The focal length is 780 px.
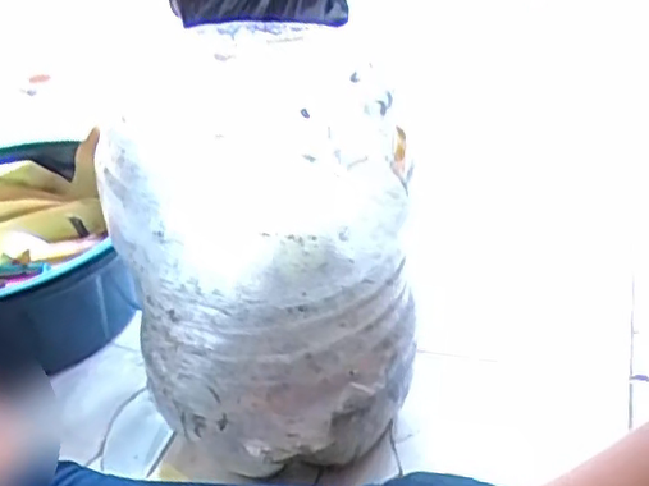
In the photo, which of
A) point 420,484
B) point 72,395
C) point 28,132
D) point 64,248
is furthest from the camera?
point 28,132

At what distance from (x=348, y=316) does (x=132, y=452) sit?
270 millimetres

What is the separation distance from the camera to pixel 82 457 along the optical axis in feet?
2.395

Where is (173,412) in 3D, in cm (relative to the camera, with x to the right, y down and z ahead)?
(-12.4, 13.9, 64.3)

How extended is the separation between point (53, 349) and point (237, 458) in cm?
30.3

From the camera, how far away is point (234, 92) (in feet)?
2.291

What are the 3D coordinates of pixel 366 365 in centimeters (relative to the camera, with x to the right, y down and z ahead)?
(3.4, 9.8, 62.3)

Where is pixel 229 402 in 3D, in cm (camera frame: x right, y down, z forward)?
(-7.3, 12.2, 60.0)

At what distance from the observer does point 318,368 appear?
58.8 centimetres

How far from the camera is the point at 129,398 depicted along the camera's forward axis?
2.554ft

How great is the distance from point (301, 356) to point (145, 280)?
127mm

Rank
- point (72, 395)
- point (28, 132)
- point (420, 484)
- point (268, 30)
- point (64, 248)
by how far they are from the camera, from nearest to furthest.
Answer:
point (420, 484) < point (268, 30) < point (72, 395) < point (64, 248) < point (28, 132)

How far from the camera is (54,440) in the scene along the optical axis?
76.2 centimetres

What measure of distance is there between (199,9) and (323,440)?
112.4 centimetres

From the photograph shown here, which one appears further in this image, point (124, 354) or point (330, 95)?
point (124, 354)

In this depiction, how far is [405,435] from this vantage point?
27.22 inches

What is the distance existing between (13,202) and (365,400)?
0.546m

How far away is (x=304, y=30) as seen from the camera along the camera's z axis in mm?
628

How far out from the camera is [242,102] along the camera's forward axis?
0.703m

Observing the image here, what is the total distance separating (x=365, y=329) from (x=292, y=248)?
123mm

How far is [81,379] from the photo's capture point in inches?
32.77

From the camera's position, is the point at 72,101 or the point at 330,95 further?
the point at 72,101
